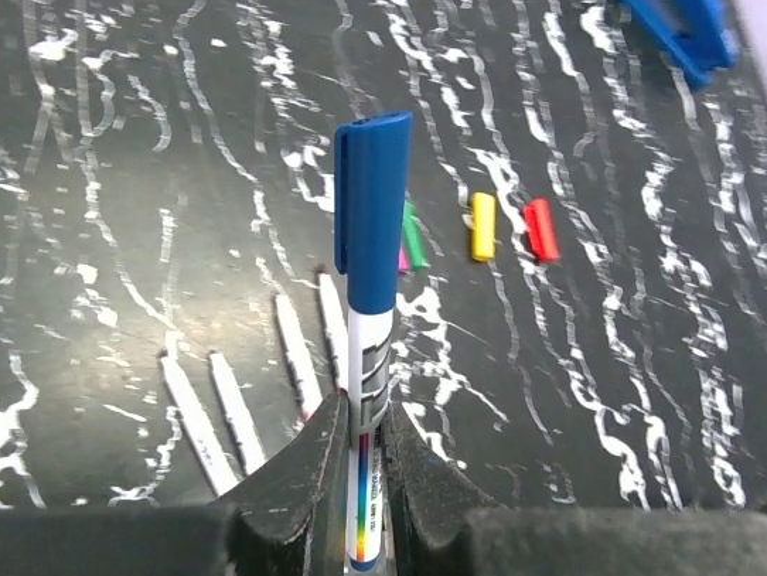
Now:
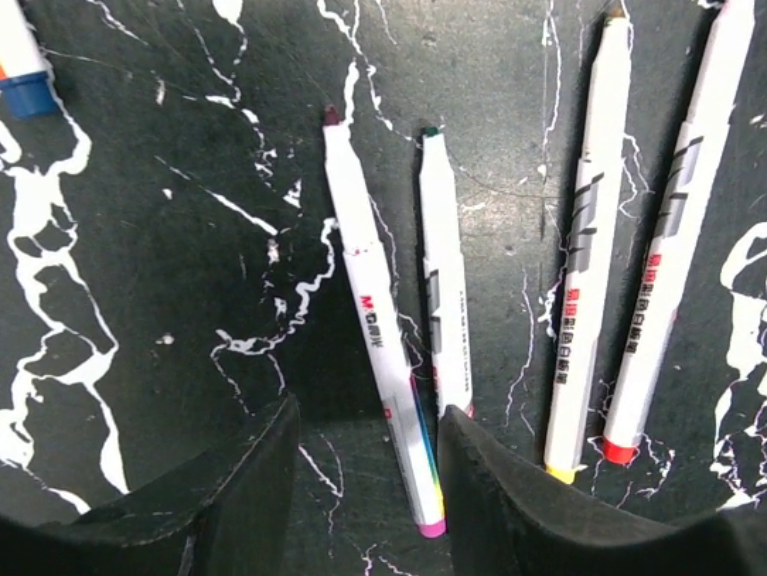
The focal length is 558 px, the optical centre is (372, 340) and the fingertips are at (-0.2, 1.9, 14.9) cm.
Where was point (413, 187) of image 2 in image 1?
[212, 381]
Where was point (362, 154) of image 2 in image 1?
[183, 370]
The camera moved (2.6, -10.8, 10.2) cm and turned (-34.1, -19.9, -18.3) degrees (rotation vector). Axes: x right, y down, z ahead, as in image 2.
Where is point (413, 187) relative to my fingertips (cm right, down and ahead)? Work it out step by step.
In image 1: (212, 381)
Lens distortion: small
With the camera's turn undone = (212, 381) rotated by (34.1, 19.9, 18.3) degrees = (457, -2)
Shift in y = -2 - 187 = -189 px
Pixels from centre = -2 - 340 = -342 px
Depth = (focal length * move down - pixels from centre * move ahead) / shift = (558 * (-10.8) - (-342) * 10.2) / (-189) = (-6026.4 - (-3488.4)) / (-189) = -2538 / (-189) = 13.4 cm
Right of the camera = (x - centre x) * depth / focal length = (413 - 372) * 13.4 / 558 = 1.0 cm
Down from the camera = (y - centre y) * depth / focal length = (187 - 340) * 13.4 / 558 = -3.7 cm
Offset = (right, down, depth) - fingertips = (1.0, -3.7, 13.4) - (-0.2, 1.9, 14.9) = (1.2, -5.6, -1.5) cm
Between the fingers? no
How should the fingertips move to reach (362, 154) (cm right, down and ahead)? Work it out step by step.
In image 1: (183, 370)
Lens distortion: small
With the camera's turn undone = (183, 370) rotated by (34.1, 19.9, 18.3) degrees = (430, -25)
Shift in y = -25 - 154 = -179 px
Pixels from centre = -25 - 340 = -365 px
Depth = (focal length * move down - pixels from centre * move ahead) / shift = (558 * (-10.8) - (-365) * 10.2) / (-179) = (-6026.4 - (-3723)) / (-179) = -2303.4 / (-179) = 12.9 cm
Right of the camera = (x - centre x) * depth / focal length = (362 - 372) * 12.9 / 558 = -0.2 cm
Down from the camera = (y - centre y) * depth / focal length = (154 - 340) * 12.9 / 558 = -4.3 cm
Offset = (right, down, depth) - fingertips = (-0.2, -4.3, 12.9) - (-0.2, 1.9, 14.9) = (0.0, -6.2, -2.0) cm
Between the fingers? no
